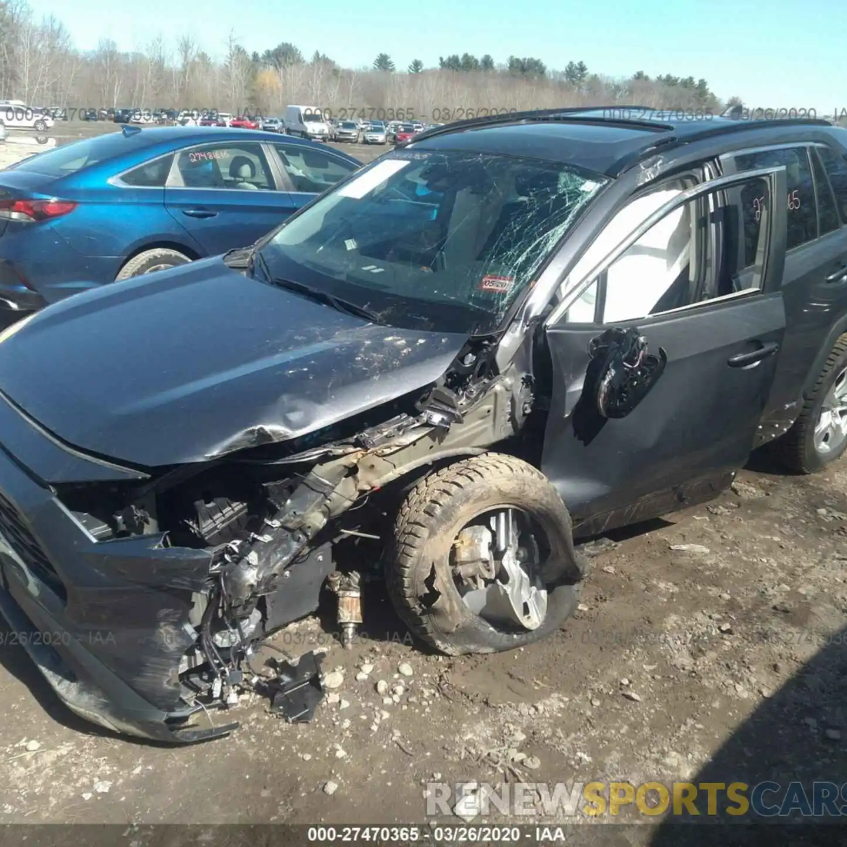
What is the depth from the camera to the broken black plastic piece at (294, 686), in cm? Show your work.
Edges: (305, 652), (305, 722)
Real size across the line of sight ≈ 24.8 cm
Size in the image = 722 − 652 = 70 px
Focal length ≈ 830 px
Depth = focal length × real size ÷ size in the image = 830 × 24.8 ÷ 70 = 294.1 cm
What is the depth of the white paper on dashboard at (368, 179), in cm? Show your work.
Edges: (343, 197), (403, 160)
Real size across the line of sight ≈ 35.6 cm
Size in the image = √((403 − 343)² + (197 − 160)²) = 70 px
Depth = focal length × real size ÷ size in the image = 830 × 35.6 ÷ 70 = 422.1 cm
